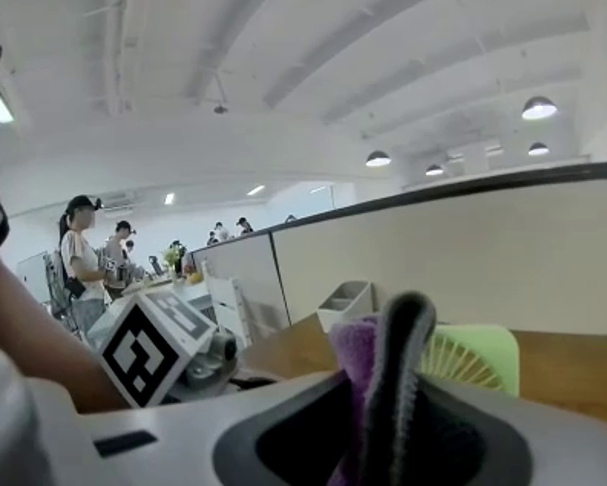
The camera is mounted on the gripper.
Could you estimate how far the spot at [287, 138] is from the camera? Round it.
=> approx. 4.8 m
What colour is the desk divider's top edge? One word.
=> Black
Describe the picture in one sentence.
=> A gripper holds a purple and grey cloth near a wooden desk with a light green item and a white compartment box, while people in caps stand at tables in a large white room behind.
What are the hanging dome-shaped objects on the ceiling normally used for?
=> They are lamps used to light the room.
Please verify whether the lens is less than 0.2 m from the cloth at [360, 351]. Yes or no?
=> yes
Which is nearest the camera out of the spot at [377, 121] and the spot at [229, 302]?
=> the spot at [229, 302]
